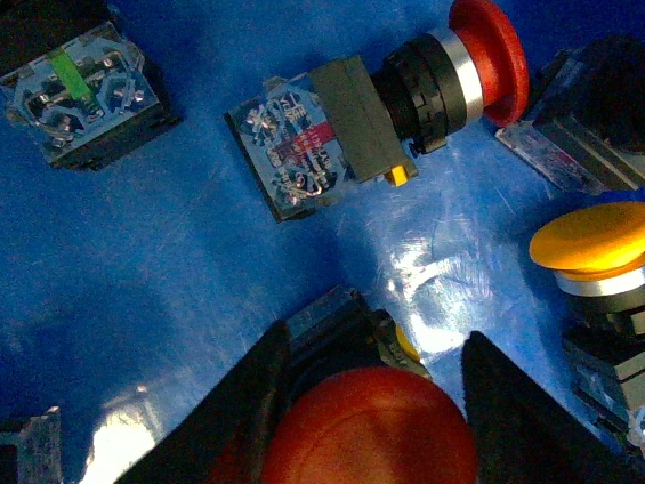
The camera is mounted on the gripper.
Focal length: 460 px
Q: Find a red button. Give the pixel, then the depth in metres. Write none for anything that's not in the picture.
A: column 370, row 444, 0.08 metres
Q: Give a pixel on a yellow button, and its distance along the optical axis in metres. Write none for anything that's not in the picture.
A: column 599, row 239, 0.12 metres
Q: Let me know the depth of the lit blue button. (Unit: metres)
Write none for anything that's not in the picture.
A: none
